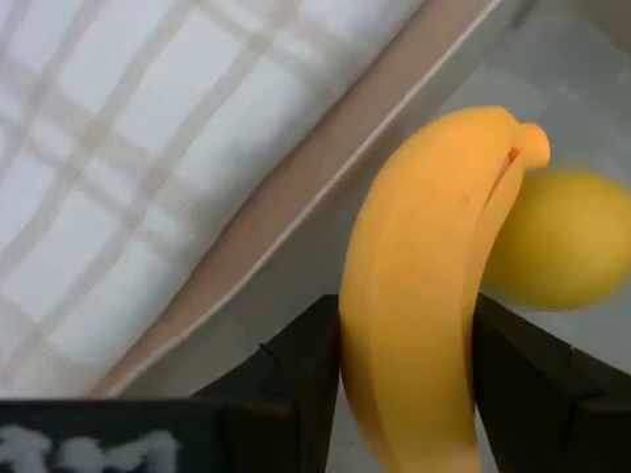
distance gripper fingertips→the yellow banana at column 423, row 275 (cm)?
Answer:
3.2 centimetres
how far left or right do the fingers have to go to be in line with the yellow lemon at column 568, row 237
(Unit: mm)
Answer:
Right 41 millimetres
